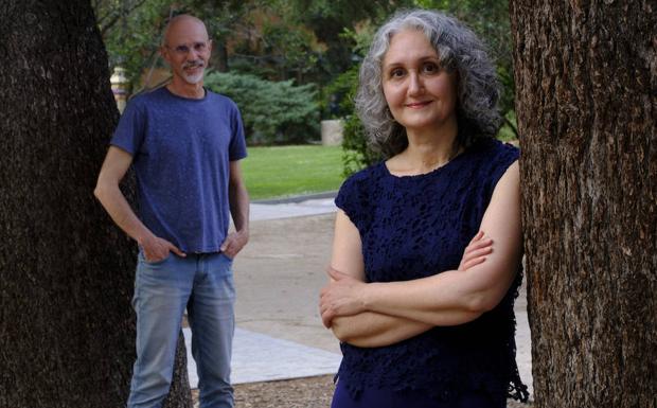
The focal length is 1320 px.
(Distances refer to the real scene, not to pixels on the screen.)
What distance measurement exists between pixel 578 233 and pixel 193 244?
250 cm

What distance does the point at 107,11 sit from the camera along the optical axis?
41.1 ft

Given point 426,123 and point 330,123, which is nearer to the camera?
point 426,123

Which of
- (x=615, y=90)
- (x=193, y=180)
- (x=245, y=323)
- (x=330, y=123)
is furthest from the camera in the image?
(x=330, y=123)

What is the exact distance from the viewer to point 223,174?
17.3 feet

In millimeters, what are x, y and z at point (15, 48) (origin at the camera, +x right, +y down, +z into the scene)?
(-1324, -659, 5562)

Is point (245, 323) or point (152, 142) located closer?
point (152, 142)

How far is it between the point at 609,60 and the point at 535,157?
29 centimetres

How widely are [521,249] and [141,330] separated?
2.39 m

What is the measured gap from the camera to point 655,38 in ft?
8.79

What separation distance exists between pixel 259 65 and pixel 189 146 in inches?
1487

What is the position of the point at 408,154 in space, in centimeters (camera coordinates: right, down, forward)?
(20, -13, 331)

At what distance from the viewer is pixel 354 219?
3.29m

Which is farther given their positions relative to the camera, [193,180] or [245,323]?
[245,323]

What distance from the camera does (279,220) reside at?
1884 cm

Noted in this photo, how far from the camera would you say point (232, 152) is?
5.47 metres

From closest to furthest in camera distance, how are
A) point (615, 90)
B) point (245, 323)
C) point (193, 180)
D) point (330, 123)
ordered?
point (615, 90), point (193, 180), point (245, 323), point (330, 123)

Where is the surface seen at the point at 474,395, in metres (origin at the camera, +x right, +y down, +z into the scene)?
(0.33, 0.44, 3.02)

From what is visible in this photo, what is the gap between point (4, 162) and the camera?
5527mm

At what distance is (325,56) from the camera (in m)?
39.4

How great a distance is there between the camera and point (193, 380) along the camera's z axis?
25.4 feet

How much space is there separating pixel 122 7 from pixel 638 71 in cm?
976

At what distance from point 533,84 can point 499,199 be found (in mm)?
304
